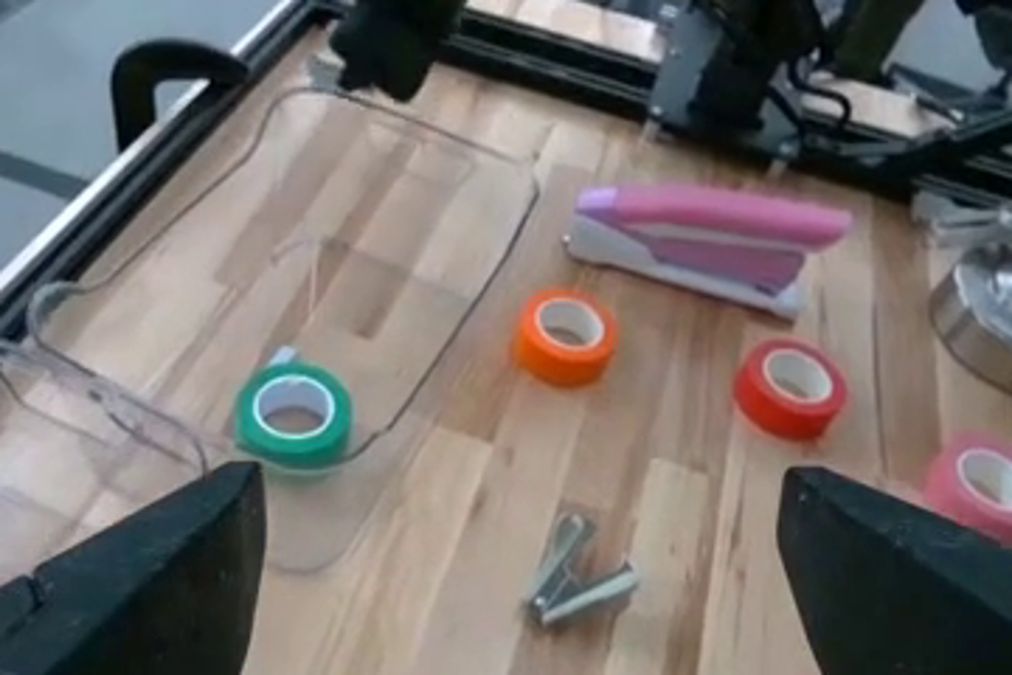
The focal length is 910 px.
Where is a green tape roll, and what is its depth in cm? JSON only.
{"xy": [290, 386], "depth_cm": 49.3}
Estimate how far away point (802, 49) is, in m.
0.695
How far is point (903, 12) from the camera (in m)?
1.743
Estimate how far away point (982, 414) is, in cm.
59.4
